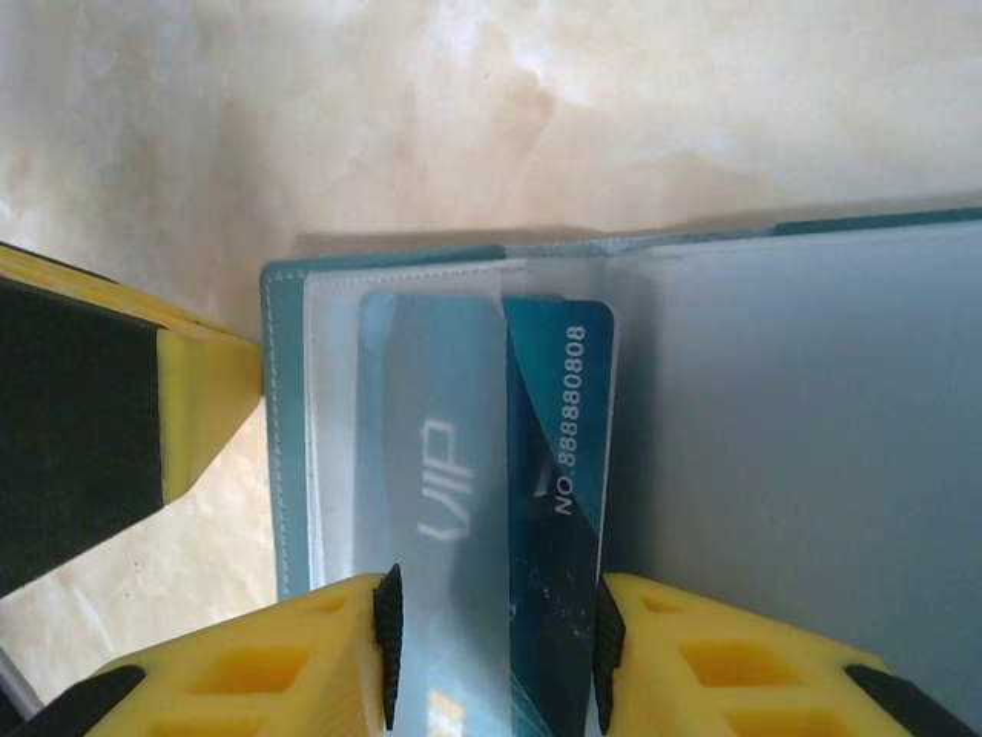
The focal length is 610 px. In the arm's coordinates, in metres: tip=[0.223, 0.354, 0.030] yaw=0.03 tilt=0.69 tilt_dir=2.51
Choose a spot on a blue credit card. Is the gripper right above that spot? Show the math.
Blue credit card: at (556, 446)
Where the gripper would land: (506, 595)
Error right in the picture ≈ 0.009 m
Error up in the picture ≈ 0.025 m
Picture right, in the arm's axes = (cos(yaw), sin(yaw)) = (cos(0.03), sin(0.03)) = (1.000, 0.030)
Picture up, in the arm's axes = (-sin(yaw), cos(yaw)) = (-0.030, 1.000)
Move = error right * picture right + error up * picture up = 0.009 * (1.000, 0.030) + 0.025 * (-0.030, 1.000) = (0.008, 0.025) m
Target = tip + move = (0.223, 0.354) + (0.008, 0.025) = (0.231, 0.379) m
Length of the move = sqrt(0.008^2 + 0.025^2) = 0.026 m
Lined up (within 0.02 m)? 0.026 >= 0.02, so no
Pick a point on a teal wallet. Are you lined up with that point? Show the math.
Teal wallet: at (281, 446)
Where the gripper would land: (506, 595)
Error right in the picture ≈ -0.058 m
Error up in the picture ≈ 0.019 m
Picture right, in the arm's axes = (cos(yaw), sin(yaw)) = (cos(0.03), sin(0.03)) = (1.000, 0.030)
Picture up, in the arm's axes = (-sin(yaw), cos(yaw)) = (-0.030, 1.000)
Move = error right * picture right + error up * picture up = -0.058 * (1.000, 0.030) + 0.019 * (-0.030, 1.000) = (-0.059, 0.017) m
Target = tip + move = (0.223, 0.354) + (-0.059, 0.017) = (0.164, 0.371) m
Length of the move = sqrt((-0.059)^2 + 0.017^2) = 0.061 m
Lined up (within 0.02 m)? 0.061 >= 0.02, so no
